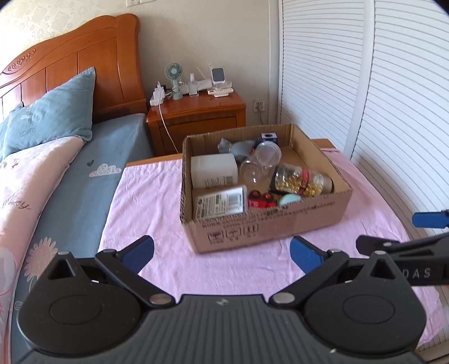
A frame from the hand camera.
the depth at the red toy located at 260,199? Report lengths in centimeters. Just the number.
32.1

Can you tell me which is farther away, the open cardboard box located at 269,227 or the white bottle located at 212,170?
white bottle

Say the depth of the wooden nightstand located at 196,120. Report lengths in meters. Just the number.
0.952

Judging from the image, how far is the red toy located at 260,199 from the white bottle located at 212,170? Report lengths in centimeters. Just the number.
10.3

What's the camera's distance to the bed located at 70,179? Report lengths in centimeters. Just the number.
62.9

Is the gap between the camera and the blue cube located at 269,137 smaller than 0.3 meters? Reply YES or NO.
NO

